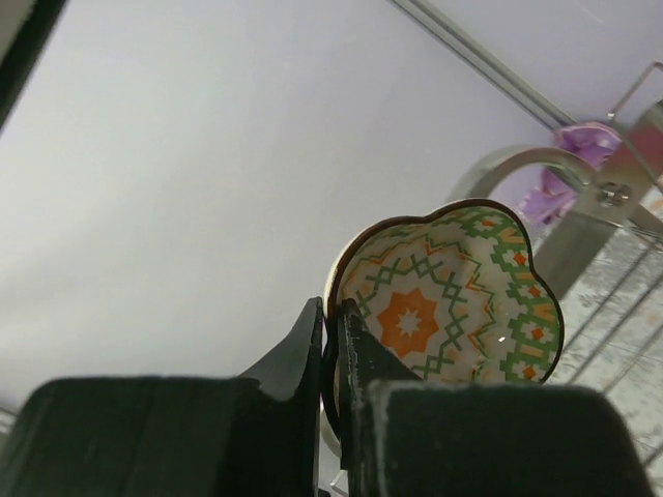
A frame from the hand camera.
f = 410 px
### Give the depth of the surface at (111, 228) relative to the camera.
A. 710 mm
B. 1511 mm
A.

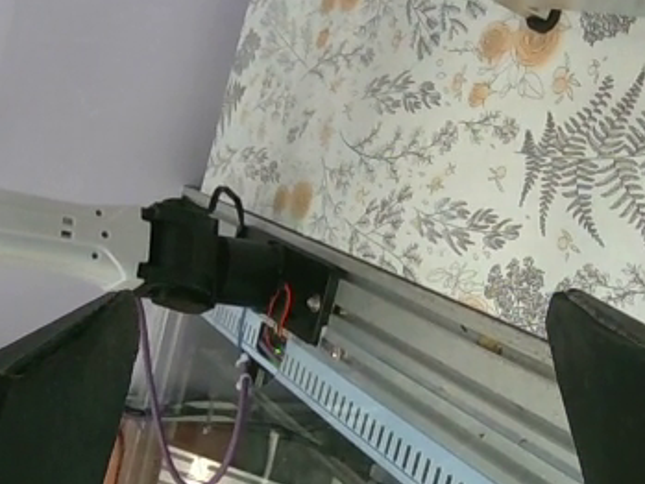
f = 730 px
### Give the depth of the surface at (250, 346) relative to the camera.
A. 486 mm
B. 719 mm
B.

